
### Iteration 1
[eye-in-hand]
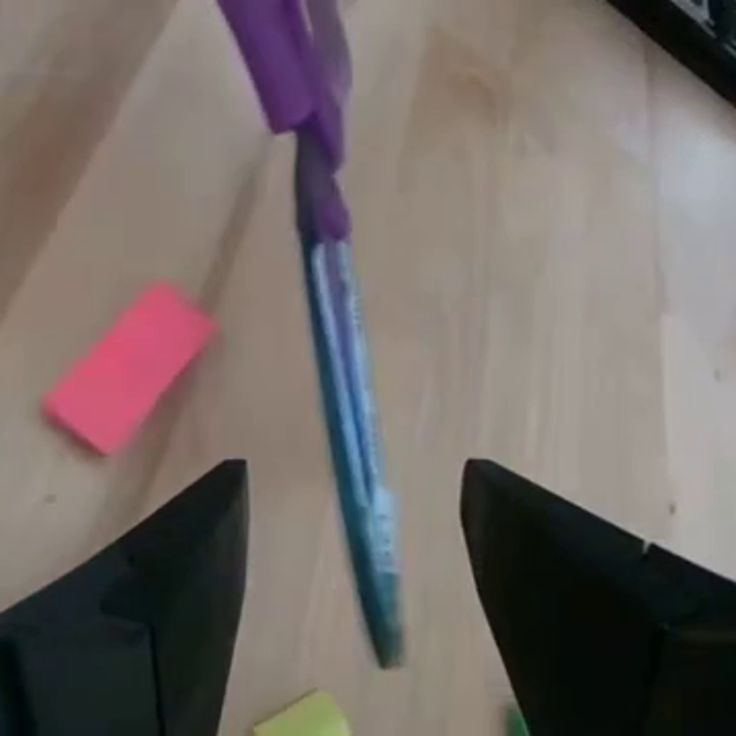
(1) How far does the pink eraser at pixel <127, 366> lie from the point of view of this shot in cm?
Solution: 15.8 cm

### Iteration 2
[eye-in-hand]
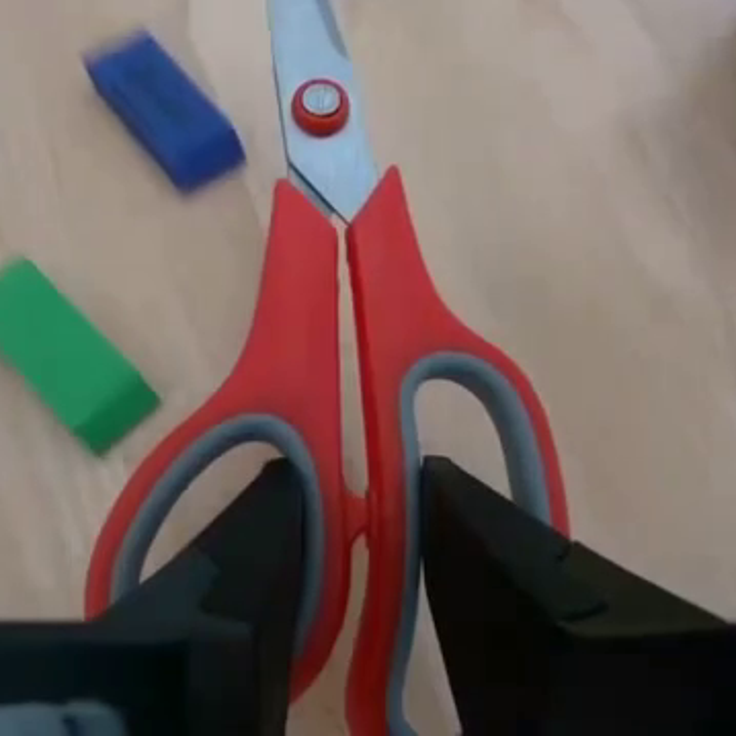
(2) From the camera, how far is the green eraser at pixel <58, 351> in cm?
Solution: 14.6 cm
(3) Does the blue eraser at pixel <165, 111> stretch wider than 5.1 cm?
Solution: no
